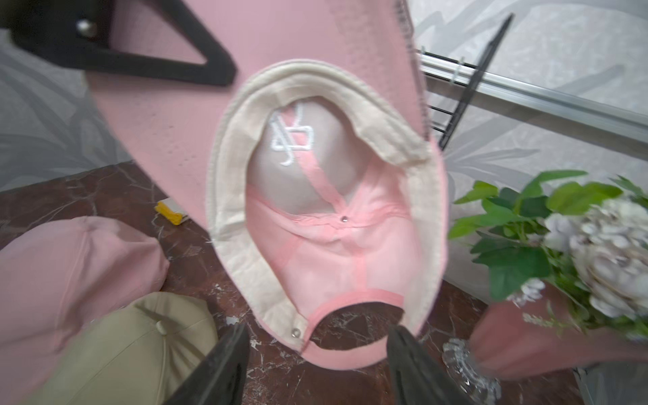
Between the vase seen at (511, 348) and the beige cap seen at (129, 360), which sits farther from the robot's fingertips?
the vase

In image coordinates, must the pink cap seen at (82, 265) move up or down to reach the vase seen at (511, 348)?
down

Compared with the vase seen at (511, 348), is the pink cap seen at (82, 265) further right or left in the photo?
left

